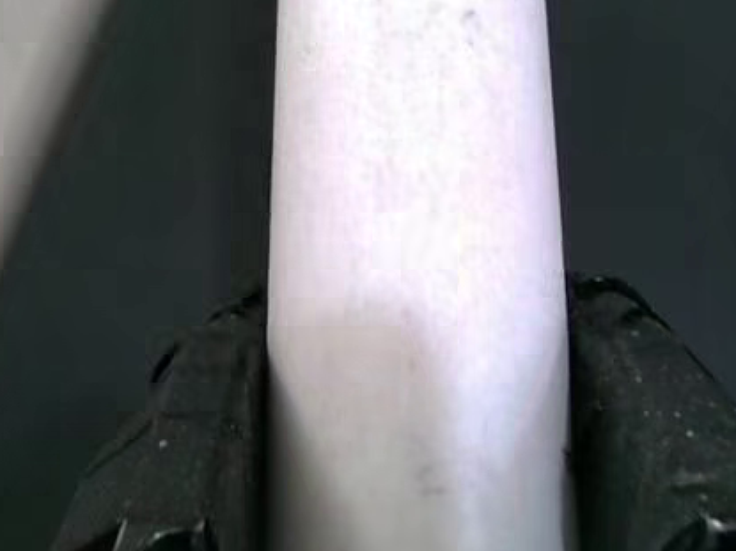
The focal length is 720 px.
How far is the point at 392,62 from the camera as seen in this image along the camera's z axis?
0.07 meters

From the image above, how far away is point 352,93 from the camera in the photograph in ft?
0.25

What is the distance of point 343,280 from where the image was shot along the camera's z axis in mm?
73

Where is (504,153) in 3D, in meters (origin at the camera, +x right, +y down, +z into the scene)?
(0.014, -0.013, 0.074)

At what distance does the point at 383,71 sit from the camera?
75 millimetres

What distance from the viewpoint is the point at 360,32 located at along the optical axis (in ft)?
0.25

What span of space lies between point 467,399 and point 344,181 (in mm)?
25

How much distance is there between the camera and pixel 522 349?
2.80 inches

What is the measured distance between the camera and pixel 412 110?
74 millimetres

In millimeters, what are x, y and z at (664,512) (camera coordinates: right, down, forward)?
(25, 20, 62)

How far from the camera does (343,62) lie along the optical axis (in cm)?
7.7

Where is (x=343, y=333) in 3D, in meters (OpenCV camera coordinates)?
(-0.002, 0.006, 0.072)

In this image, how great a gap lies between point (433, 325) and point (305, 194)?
2.0 centimetres

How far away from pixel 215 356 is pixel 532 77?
0.151 feet

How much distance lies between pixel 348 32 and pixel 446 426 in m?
0.04

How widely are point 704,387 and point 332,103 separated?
4.6 centimetres

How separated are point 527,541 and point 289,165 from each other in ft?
0.15

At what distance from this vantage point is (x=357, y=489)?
70 millimetres
